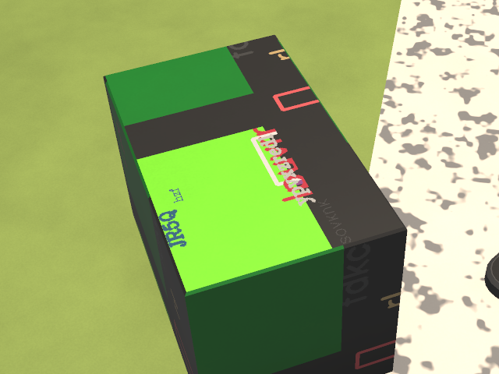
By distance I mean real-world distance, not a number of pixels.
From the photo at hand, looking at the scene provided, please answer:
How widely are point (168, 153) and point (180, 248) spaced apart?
4.4 cm

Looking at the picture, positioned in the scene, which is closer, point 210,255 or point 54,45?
point 210,255

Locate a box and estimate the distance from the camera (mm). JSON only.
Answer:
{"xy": [257, 216], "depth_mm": 261}

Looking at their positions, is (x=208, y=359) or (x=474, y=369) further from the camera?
(x=474, y=369)

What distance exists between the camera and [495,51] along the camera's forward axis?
0.447 m

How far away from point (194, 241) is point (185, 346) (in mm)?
51

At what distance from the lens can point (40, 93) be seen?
44.4 cm

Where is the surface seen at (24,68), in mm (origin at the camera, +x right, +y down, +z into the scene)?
(-124, -65, 461)

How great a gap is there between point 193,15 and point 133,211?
172mm

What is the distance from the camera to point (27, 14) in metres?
0.503

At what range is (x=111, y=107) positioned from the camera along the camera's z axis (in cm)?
32.4

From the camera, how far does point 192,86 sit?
0.312 metres

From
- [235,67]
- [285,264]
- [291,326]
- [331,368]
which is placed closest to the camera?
[285,264]

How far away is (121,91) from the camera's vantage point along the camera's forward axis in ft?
1.024

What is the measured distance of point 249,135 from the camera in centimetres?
28.9

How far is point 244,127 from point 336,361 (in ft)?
0.285

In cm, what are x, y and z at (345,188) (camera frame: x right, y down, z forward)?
(3.1, 0.1, 26.7)

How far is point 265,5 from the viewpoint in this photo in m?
0.495
